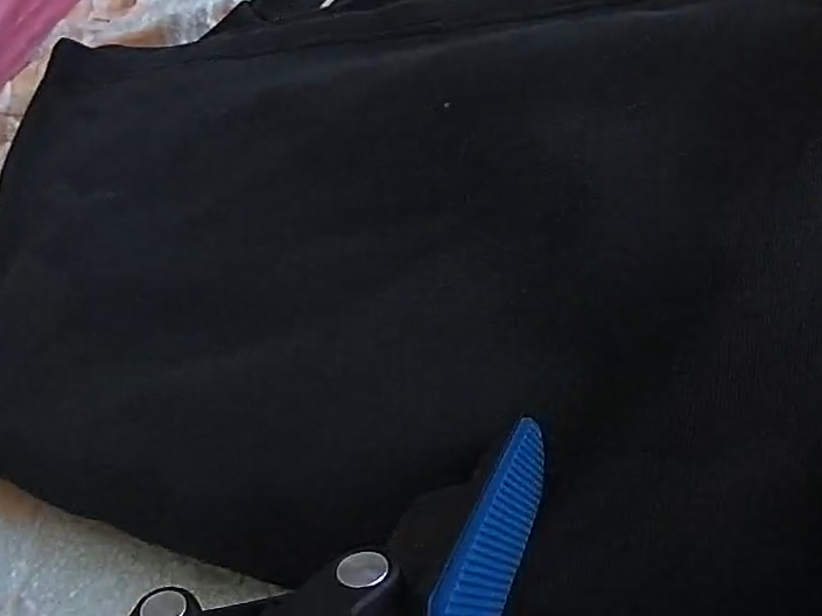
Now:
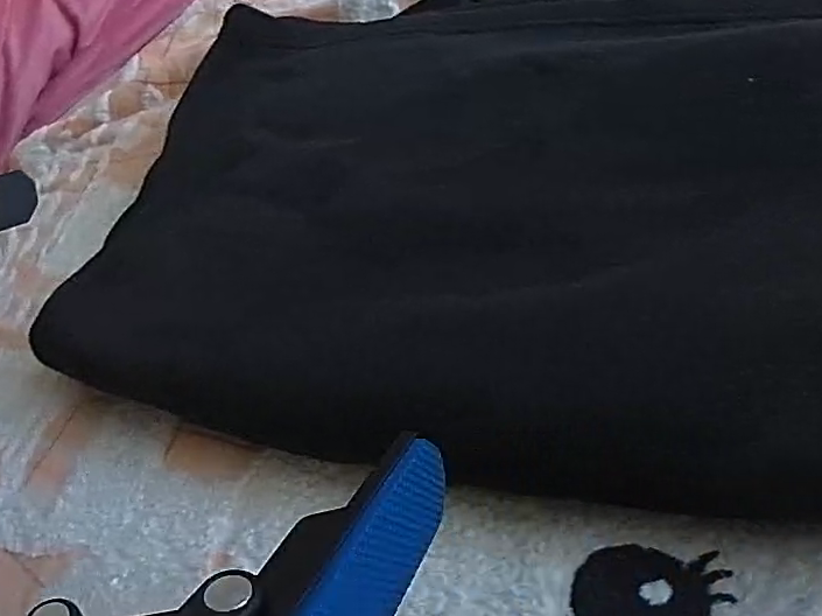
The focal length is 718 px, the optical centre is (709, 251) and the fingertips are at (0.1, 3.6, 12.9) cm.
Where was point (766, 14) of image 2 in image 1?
[517, 14]
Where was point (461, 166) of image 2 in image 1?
[191, 215]
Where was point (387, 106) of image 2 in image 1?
[154, 148]
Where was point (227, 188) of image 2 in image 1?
[28, 245]
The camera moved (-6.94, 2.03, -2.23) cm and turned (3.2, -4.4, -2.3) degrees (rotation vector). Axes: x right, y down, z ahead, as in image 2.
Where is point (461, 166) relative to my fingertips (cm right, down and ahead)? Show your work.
Match in image 1: (191, 215)
Lens distortion: too large to triangulate
Depth ≈ 21.8 cm
Right of the camera ≈ -7.9 cm
Down from the camera ≈ -2.7 cm
From the fingertips = (right, down, depth) − fingertips = (-7.9, -2.7, 21.8) − (0.1, 3.6, 12.9) = (-8.0, -6.3, 8.9) cm
Between the fingers? no
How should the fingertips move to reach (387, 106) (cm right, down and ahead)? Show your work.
Match in image 1: (154, 148)
Lens distortion: too large to triangulate
Depth ≈ 24.8 cm
Right of the camera ≈ -12.2 cm
Down from the camera ≈ -5.5 cm
From the fingertips = (right, down, depth) − fingertips = (-12.2, -5.5, 24.8) − (0.1, 3.6, 12.9) = (-12.3, -9.1, 11.9) cm
Between the fingers? no
